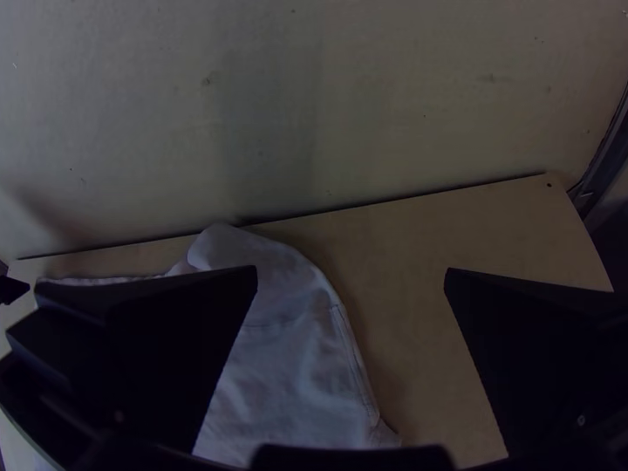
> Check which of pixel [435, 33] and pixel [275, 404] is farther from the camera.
Pixel [275, 404] is the more distant one.
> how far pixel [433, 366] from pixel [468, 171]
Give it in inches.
Roughly 8.9 inches.
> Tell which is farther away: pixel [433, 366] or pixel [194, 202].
Pixel [194, 202] is further away.
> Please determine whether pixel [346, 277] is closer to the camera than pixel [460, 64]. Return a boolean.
False
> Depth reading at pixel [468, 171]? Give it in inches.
It's roughly 12.5 inches from the lens.
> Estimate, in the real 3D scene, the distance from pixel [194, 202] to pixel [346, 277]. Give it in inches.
Straight line: 8.2 inches.
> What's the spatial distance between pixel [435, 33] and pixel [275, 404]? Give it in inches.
Straight line: 14.0 inches.
